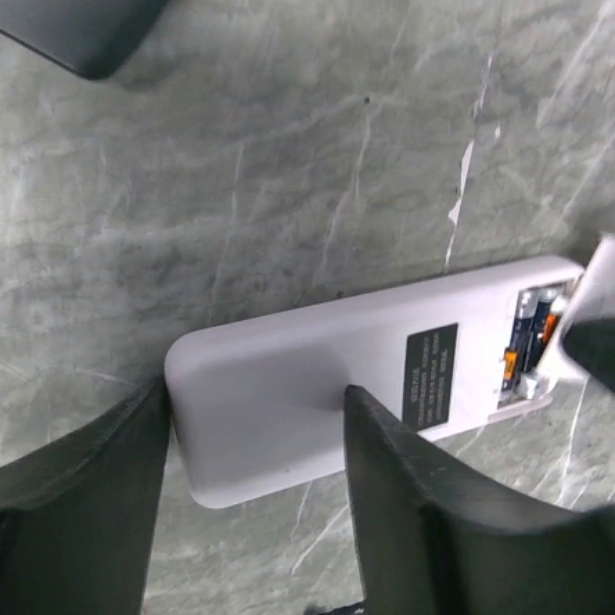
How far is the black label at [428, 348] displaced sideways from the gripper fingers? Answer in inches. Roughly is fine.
Best guess: 2 inches right.
